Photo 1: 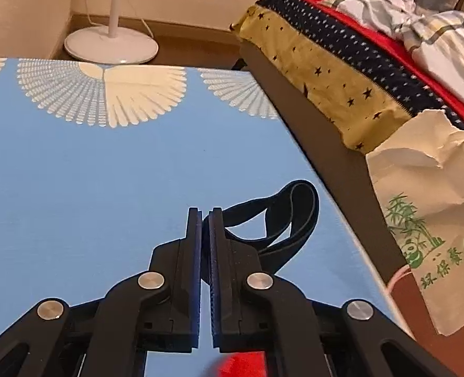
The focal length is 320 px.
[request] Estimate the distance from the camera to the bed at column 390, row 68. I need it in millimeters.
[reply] 558 mm
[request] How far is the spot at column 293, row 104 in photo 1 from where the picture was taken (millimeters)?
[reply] 857 mm
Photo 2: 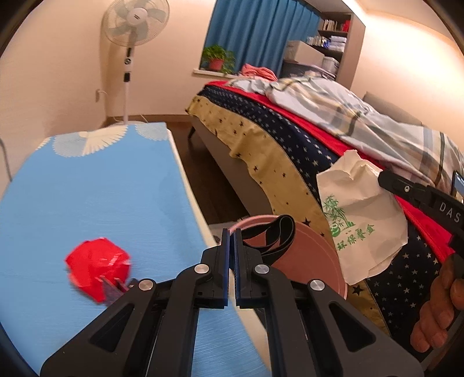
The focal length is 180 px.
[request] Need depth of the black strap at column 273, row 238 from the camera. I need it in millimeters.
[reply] 145 mm
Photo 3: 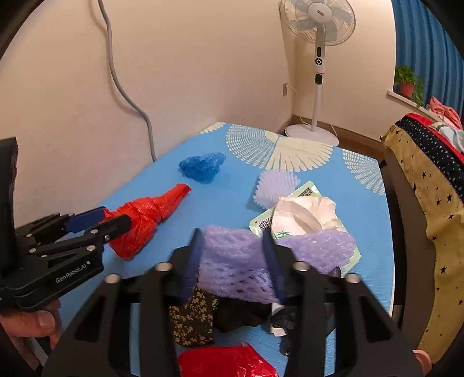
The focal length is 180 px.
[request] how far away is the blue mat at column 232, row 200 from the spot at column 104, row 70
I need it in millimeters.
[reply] 312 mm
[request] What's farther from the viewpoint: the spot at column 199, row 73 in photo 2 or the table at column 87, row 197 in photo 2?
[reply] the spot at column 199, row 73 in photo 2
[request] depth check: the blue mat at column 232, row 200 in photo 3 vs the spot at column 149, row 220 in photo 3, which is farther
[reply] the blue mat at column 232, row 200 in photo 3
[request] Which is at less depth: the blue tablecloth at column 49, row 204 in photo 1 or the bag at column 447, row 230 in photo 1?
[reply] the bag
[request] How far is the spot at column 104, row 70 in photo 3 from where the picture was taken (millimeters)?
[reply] 183 mm
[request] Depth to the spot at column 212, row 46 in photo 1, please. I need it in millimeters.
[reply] 1465 mm
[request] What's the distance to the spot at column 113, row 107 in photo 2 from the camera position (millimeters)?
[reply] 1143 mm
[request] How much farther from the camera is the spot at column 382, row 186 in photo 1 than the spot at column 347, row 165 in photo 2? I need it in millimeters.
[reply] 30 mm
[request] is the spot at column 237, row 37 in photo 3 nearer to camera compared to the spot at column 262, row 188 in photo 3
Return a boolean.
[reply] false
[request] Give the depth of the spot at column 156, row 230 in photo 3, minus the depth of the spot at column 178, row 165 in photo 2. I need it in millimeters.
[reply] -122 mm
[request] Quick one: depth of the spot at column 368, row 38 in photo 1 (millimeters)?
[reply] 622 mm
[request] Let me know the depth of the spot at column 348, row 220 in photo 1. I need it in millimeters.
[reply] 682 mm
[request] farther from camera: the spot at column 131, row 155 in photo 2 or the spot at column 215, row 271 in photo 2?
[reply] the spot at column 131, row 155 in photo 2
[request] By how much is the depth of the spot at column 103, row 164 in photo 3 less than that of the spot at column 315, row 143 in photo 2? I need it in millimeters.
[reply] 95 mm
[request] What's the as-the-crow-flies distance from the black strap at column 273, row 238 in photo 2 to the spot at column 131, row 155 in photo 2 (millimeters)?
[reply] 362 mm
